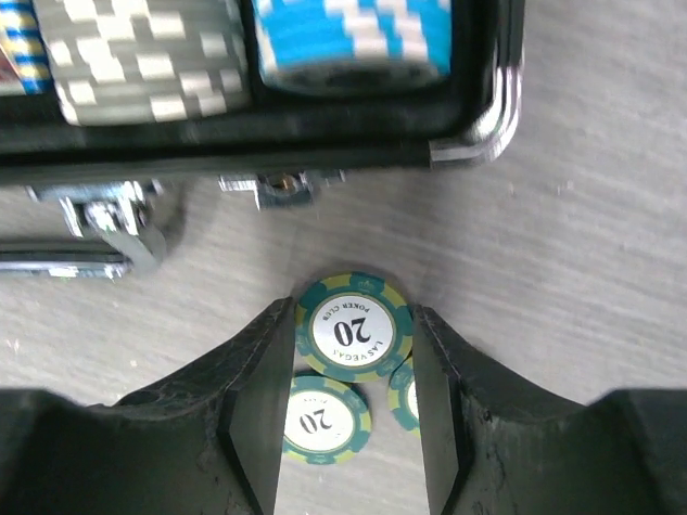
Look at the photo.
Compute the depth of the green-rimmed round poker chip at column 354, row 324 in camera coordinates. Answer: 152 millimeters
